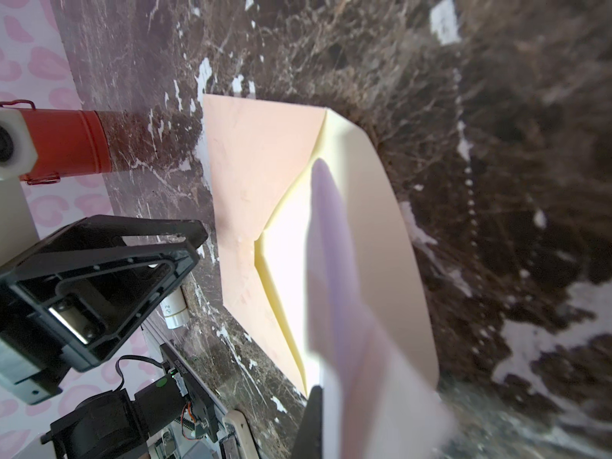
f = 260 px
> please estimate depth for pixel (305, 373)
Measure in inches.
6.5 inches
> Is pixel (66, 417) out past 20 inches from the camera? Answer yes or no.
No
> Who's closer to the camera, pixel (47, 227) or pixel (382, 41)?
Pixel (382, 41)
